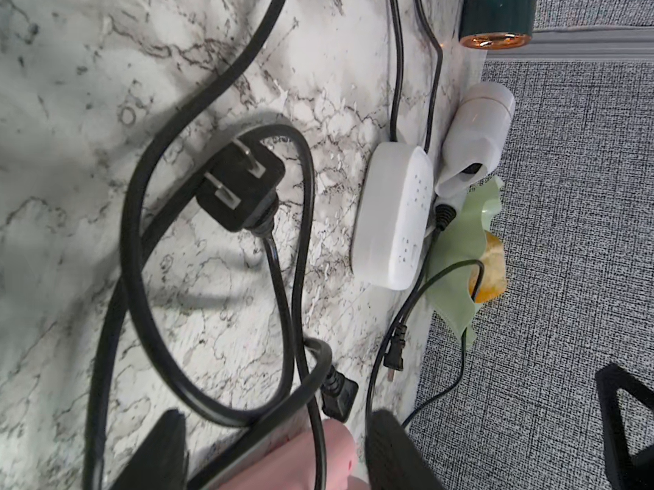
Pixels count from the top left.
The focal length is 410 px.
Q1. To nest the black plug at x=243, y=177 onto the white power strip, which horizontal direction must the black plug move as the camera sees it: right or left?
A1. Right.

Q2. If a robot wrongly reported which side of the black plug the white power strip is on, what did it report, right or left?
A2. Left.

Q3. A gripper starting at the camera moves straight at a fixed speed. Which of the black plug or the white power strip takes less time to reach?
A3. The black plug.

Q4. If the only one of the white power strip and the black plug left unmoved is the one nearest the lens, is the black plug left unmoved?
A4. Yes.

